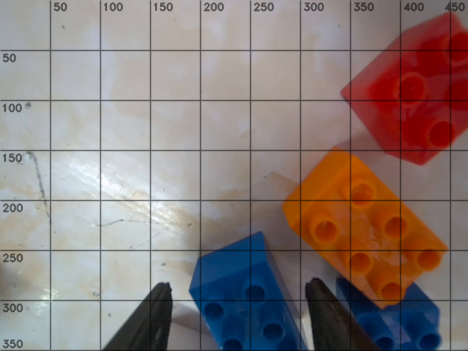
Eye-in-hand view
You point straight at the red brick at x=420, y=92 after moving 5.3 cm right and 7.4 cm up.
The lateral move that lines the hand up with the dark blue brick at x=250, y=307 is 0.3 cm right.
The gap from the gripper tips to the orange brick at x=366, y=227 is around 5.4 cm.
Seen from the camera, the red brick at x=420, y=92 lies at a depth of 7.0 cm.
